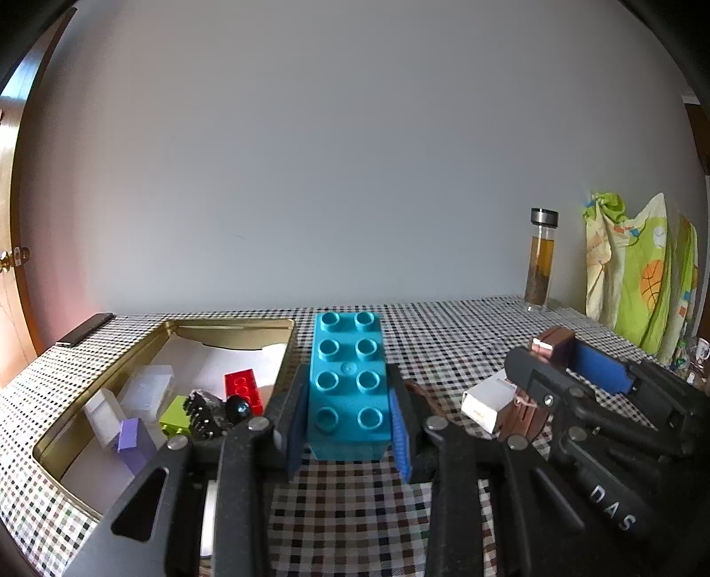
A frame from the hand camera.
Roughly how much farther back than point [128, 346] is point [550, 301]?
Roughly 18.9 centimetres.
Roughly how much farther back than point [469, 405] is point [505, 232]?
Roughly 28.6 centimetres.
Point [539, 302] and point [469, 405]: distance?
approx 39.2 centimetres
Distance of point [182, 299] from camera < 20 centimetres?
Nope.
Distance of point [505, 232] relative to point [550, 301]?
About 21.0 centimetres.
